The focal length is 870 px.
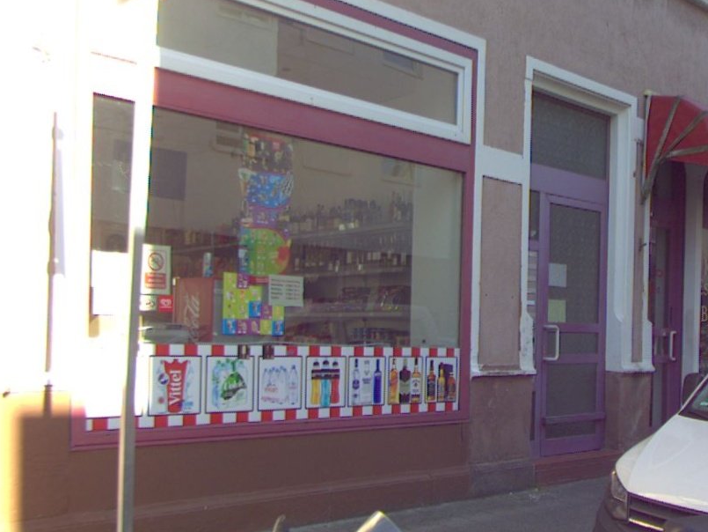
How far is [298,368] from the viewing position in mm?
6231

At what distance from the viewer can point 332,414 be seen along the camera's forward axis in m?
6.32

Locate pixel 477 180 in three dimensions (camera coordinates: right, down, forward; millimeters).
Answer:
(1049, -689, 7389)

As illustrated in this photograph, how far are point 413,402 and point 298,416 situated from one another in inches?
45.5

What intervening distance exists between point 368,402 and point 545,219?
280 centimetres

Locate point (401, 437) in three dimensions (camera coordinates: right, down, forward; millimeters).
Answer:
(374, 1282, 6713)

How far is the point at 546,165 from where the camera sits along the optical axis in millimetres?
8317

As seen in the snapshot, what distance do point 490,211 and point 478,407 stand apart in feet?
5.28

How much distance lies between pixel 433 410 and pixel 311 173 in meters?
3.92

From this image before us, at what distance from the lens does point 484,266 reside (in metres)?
7.48

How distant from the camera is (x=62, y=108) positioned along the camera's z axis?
17.3ft

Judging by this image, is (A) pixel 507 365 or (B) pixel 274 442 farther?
(A) pixel 507 365

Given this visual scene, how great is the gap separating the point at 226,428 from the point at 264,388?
1.38 ft

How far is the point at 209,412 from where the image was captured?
18.9 ft

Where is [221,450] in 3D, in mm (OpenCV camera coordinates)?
(-868, 1169, 5732)

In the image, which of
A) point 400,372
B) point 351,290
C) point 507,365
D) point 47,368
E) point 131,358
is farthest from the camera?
point 351,290

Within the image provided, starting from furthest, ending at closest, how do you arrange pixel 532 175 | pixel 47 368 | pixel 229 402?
1. pixel 532 175
2. pixel 229 402
3. pixel 47 368

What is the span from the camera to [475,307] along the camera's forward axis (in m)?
7.29

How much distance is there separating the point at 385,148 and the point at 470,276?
1.31 meters

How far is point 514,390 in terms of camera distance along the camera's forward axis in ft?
25.0

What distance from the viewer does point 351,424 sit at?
6418 millimetres

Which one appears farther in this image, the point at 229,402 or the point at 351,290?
the point at 351,290
